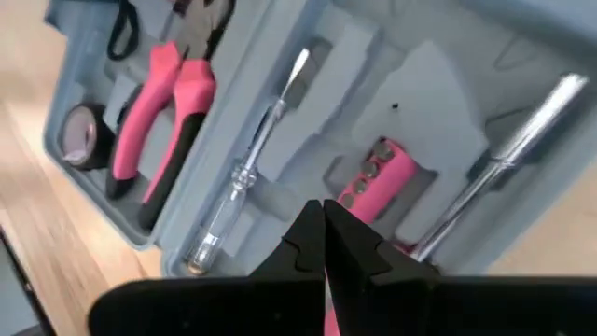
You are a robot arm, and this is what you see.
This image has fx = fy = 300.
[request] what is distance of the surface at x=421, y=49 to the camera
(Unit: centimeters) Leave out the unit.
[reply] 13.0
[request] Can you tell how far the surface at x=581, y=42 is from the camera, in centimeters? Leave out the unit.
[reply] 10.9
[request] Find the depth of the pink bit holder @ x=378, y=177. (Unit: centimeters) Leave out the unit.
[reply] 13.5
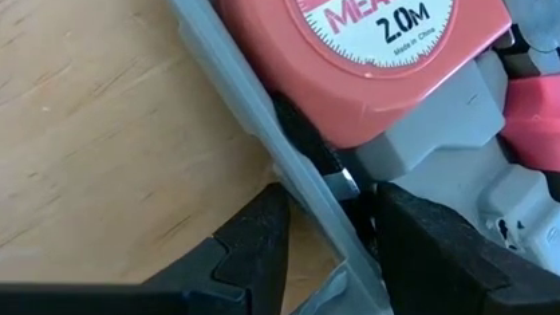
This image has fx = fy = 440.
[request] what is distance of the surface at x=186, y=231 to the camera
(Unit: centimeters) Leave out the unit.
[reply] 10.6
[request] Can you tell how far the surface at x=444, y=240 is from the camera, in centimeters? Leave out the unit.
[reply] 7.3
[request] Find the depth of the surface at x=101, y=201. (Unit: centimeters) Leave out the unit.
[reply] 9.8
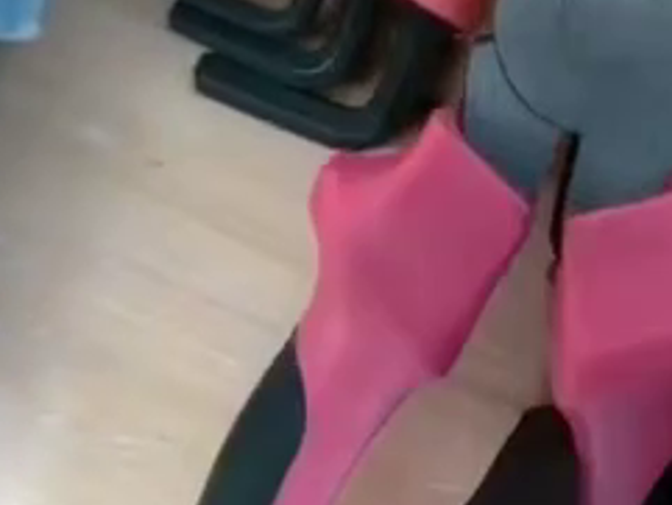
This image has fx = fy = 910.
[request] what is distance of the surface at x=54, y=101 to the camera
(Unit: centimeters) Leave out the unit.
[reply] 12.0
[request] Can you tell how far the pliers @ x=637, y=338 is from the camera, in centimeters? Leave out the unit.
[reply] 8.7
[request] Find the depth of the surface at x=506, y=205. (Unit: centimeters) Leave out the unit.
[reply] 9.0
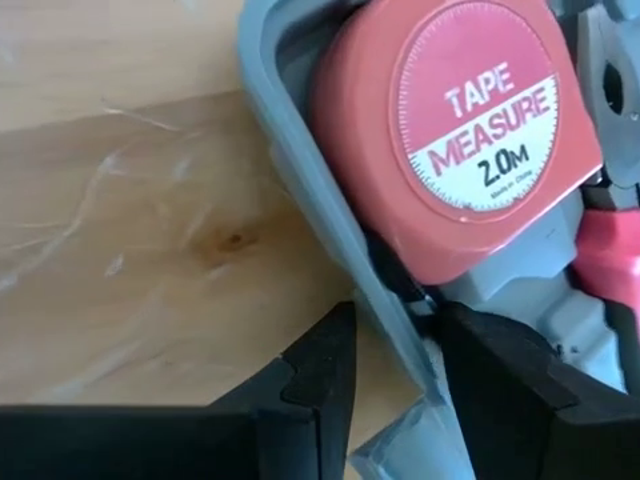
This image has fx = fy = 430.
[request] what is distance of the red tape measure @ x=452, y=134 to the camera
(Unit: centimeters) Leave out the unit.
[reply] 8.5
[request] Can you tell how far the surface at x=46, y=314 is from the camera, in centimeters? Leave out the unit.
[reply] 9.0
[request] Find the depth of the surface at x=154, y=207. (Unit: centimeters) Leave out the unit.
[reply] 9.4
